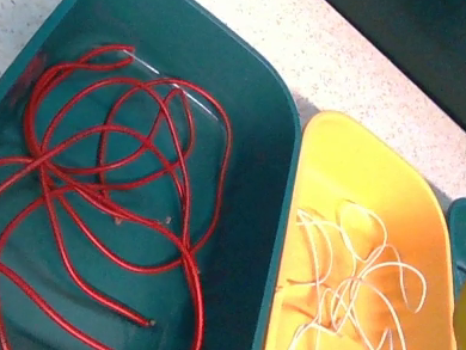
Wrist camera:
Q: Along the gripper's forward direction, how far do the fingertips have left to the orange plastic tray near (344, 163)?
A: 10.1 in
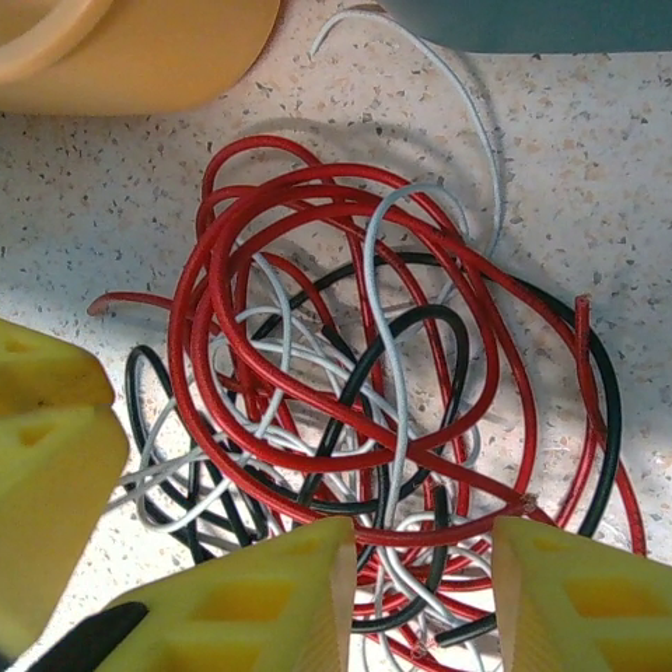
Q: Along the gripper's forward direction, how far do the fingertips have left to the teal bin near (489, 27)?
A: 2.5 in
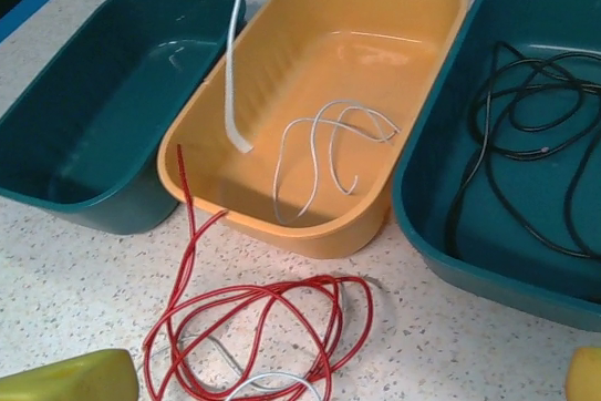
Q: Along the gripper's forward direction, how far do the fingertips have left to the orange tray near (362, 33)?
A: 14.2 in
